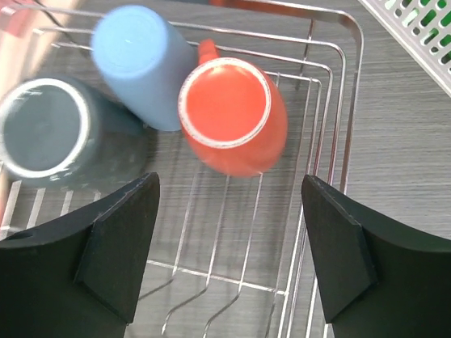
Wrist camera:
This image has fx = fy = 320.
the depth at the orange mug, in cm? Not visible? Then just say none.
18.9 centimetres
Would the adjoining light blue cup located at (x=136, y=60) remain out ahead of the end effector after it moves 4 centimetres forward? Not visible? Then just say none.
yes
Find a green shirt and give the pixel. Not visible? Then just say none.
none
